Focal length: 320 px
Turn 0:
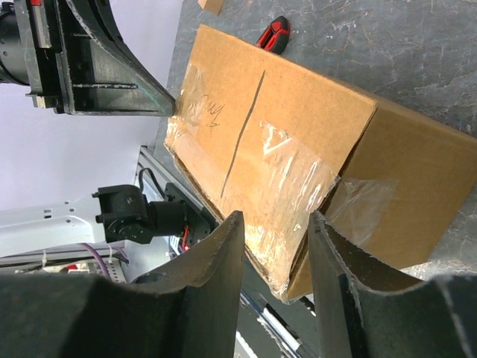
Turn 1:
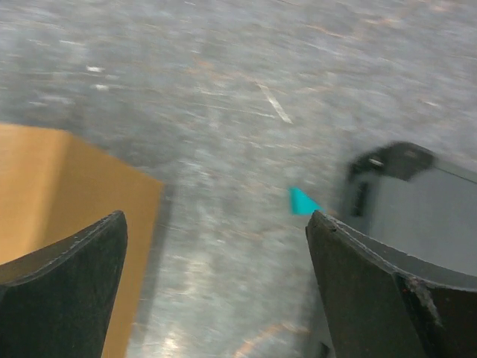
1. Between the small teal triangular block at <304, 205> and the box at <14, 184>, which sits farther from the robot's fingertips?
small teal triangular block
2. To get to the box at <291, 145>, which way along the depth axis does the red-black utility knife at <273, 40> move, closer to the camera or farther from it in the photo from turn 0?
closer
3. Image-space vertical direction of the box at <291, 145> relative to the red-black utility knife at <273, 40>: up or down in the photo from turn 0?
down
